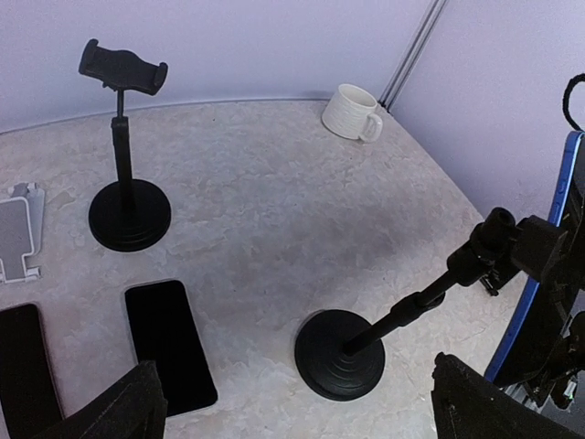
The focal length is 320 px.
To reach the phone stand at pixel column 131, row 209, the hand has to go left.
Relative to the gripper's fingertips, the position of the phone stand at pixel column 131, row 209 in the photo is higher.
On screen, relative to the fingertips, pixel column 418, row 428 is lower.
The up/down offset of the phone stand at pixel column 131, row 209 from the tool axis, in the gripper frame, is 2.6 inches down.
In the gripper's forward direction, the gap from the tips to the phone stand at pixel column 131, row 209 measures 11.0 inches.
